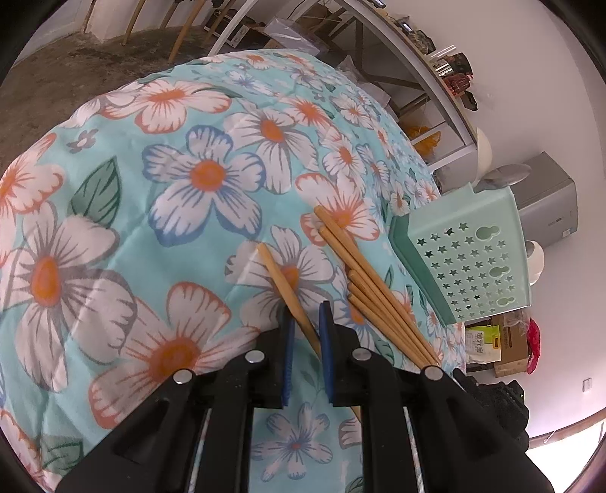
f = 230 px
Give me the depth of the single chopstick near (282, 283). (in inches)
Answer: Roughly 4.3 inches.
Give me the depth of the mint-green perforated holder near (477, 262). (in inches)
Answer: Roughly 7.9 inches.
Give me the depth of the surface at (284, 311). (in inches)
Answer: Roughly 4.2 inches.
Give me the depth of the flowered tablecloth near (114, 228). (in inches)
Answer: Roughly 2.6 inches.
